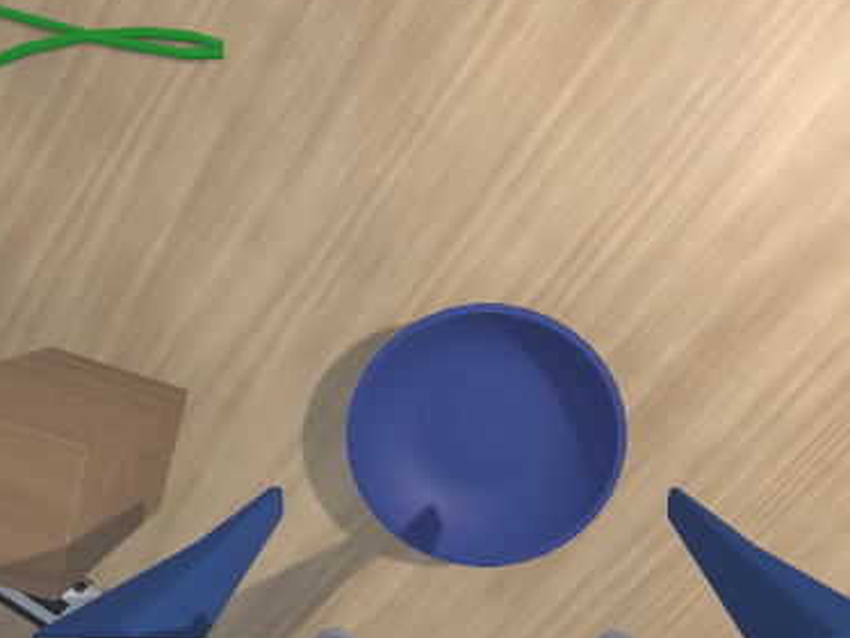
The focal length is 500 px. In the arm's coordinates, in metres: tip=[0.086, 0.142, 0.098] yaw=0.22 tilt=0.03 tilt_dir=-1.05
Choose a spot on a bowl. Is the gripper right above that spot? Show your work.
Bowl: pixel (486, 434)
Going straight down, the gripper lands at: (472, 403)
Offset right in the image: about 0.005 m
Offset up in the image: about -0.012 m
Image right, in the arm's axes = (cos(yaw), sin(yaw)) = (cos(0.22), sin(0.22)) = (0.976, 0.218)
Image up, in the arm's axes = (-sin(yaw), cos(yaw)) = (-0.218, 0.976)
Move = offset right * image right + offset up * image up = 0.005 * (0.976, 0.218) + (-0.012) * (-0.218, 0.976) = (0.007, -0.011) m
Goal = tip + move = (0.086, 0.142) + (0.007, -0.011) = (0.093, 0.131) m
Distance to move = sqrt(0.007^2 + (-0.011)^2) = 0.013 m
Lined up (within 0.02 m)? 0.013 < 0.02, so yes
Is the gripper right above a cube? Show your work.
Cube: pixel (28, 468)
Going straight down, the gripper lands at: (472, 403)
Offset right in the image: about -0.125 m
Offset up in the image: about -0.003 m
Image right, in the arm's axes = (cos(yaw), sin(yaw)) = (cos(0.22), sin(0.22)) = (0.976, 0.218)
Image up, in the arm's axes = (-sin(yaw), cos(yaw)) = (-0.218, 0.976)
Move = offset right * image right + offset up * image up = -0.125 * (0.976, 0.218) + (-0.003) * (-0.218, 0.976) = (-0.121, -0.030) m
Goal = tip + move = (0.086, 0.142) + (-0.121, -0.030) = (-0.035, 0.112) m
Distance to move = sqrt((-0.121)^2 + (-0.030)^2) = 0.125 m
Lined up (within 0.02 m)? 0.125 >= 0.02, so no
